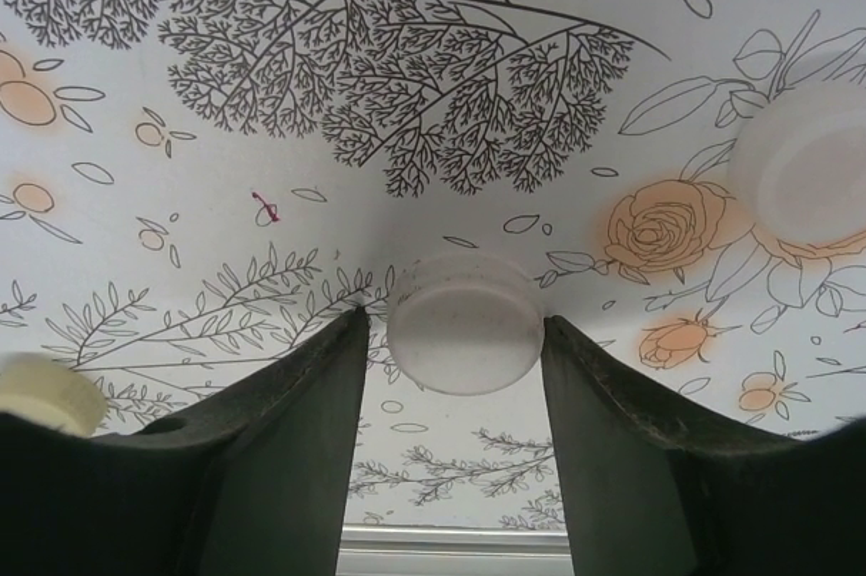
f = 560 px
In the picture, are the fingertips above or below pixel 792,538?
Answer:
above
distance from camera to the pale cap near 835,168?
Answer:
109mm
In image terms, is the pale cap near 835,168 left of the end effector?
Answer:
no
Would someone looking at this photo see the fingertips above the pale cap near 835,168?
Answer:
no
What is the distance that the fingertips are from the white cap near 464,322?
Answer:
15mm
